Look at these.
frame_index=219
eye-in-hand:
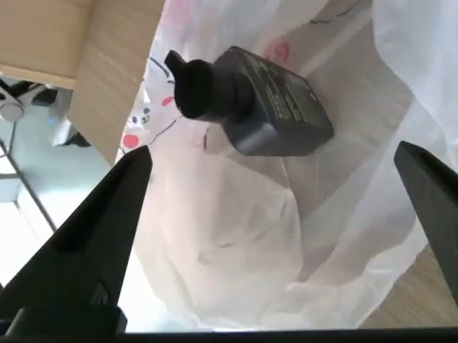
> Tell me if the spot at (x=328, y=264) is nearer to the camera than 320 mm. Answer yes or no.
yes
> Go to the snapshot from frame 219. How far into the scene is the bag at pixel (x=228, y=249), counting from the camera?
296 mm
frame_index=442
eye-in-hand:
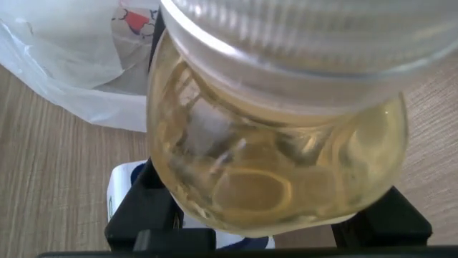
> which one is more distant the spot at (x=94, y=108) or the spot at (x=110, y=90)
the spot at (x=110, y=90)
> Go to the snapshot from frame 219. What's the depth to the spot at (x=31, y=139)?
2354 mm
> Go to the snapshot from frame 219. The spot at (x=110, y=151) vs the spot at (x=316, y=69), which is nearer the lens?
the spot at (x=316, y=69)
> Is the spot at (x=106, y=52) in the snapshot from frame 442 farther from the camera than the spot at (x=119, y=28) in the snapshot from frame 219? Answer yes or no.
no
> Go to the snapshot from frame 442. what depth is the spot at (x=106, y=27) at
319 mm
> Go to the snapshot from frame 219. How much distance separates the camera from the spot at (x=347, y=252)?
219 mm
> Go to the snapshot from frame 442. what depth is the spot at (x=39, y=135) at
215 mm
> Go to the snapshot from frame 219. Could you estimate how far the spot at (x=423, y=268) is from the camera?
210 mm
